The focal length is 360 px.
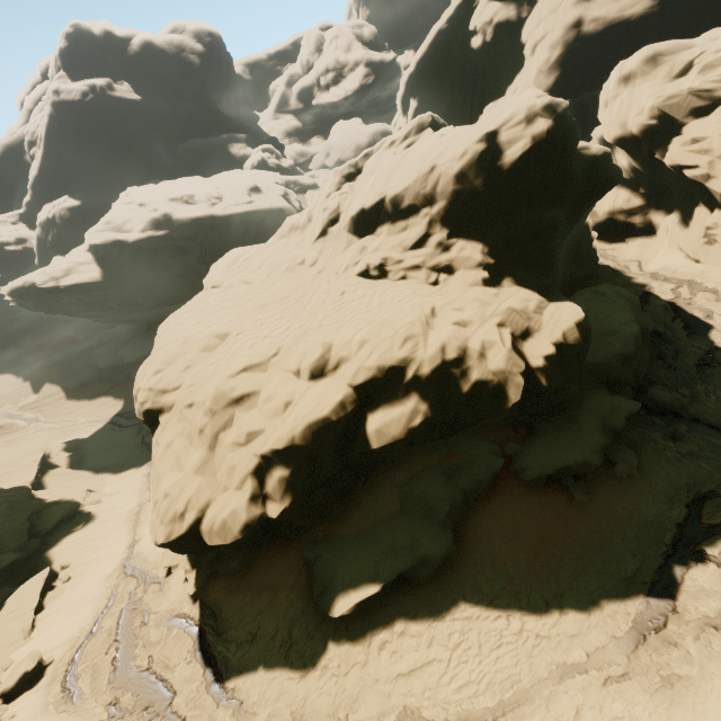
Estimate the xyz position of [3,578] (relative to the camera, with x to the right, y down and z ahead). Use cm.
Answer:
(-1963, 1200, 1984)

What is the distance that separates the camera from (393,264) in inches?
597

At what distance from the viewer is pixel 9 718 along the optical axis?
11.8 m

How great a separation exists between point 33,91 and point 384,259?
3920 inches

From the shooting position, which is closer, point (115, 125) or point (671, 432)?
point (671, 432)

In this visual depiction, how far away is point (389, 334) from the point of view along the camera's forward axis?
1188 cm

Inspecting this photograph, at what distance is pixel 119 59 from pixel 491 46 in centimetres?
7359

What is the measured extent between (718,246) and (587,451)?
16.5 m

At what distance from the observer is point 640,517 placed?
36.3 feet

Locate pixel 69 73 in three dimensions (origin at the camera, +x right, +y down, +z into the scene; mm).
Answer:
(-51700, -50900, 64000)

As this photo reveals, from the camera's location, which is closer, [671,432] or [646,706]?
[646,706]

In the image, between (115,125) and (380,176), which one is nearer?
(380,176)

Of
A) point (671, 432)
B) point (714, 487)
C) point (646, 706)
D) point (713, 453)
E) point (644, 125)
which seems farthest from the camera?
point (644, 125)

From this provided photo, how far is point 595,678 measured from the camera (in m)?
8.44

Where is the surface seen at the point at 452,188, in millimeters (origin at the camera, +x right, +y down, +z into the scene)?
(3468, -6489, 13617)

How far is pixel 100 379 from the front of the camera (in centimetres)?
5038

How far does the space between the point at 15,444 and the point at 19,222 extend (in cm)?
4463

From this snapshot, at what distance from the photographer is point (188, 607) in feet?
44.3

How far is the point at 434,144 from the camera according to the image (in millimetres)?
14977

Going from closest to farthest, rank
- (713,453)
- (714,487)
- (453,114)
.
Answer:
(714,487)
(713,453)
(453,114)

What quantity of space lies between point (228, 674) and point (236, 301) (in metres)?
14.7

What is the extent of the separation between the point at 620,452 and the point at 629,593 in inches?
175

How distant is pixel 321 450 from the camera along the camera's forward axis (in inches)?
456
